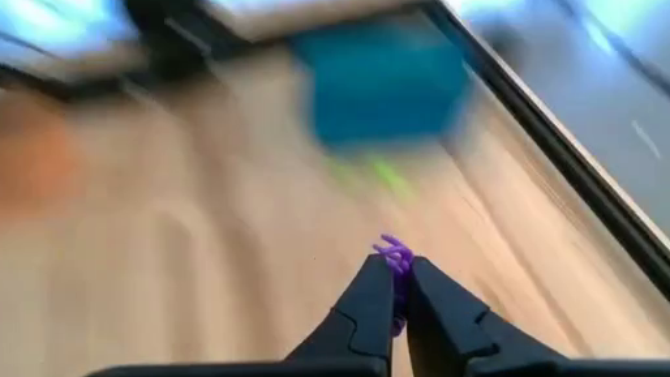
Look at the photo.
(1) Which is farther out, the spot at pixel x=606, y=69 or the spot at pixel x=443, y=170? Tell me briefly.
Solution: The spot at pixel x=606, y=69, by depth.
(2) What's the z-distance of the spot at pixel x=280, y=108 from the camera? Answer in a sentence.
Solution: The spot at pixel x=280, y=108 sits about 54.5 cm away.
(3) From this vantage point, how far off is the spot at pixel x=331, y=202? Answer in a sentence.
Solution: I'd estimate 44.4 cm.
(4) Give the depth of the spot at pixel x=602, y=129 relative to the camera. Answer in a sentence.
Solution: It's about 158.6 cm away.
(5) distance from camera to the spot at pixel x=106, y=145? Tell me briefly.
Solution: Depth: 53.7 cm.
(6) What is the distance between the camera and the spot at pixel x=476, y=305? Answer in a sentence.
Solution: That's 7.5 cm.
